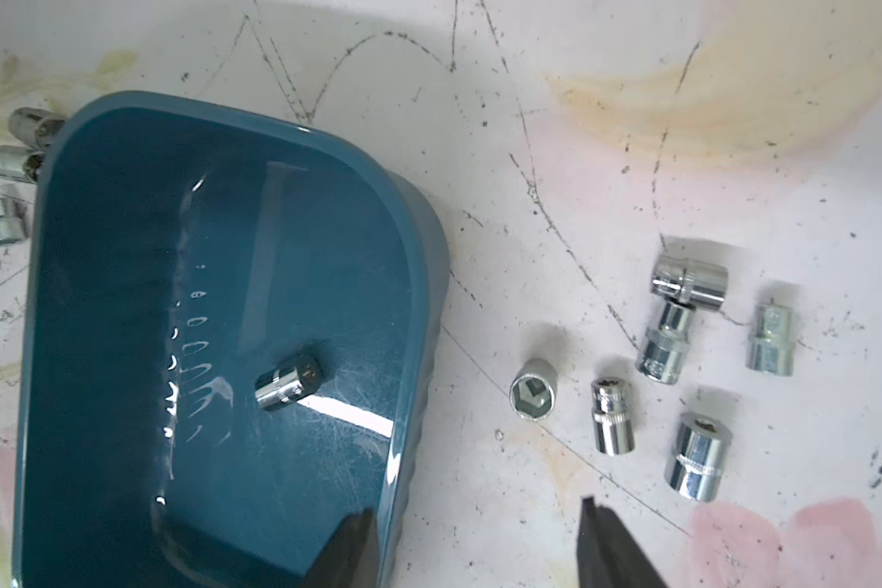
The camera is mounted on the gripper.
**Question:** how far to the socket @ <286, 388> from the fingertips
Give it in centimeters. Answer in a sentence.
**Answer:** From the fingertips, the distance to the socket @ <286, 388> comes to 16.4 cm.

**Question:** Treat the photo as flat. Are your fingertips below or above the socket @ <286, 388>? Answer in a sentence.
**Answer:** In the photo, the fingertips are below the socket @ <286, 388>.

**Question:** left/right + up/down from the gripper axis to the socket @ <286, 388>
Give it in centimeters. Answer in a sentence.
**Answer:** To line the gripper up with the socket @ <286, 388> in its own frame, it should move 8.7 cm to the left and 7.0 cm down.

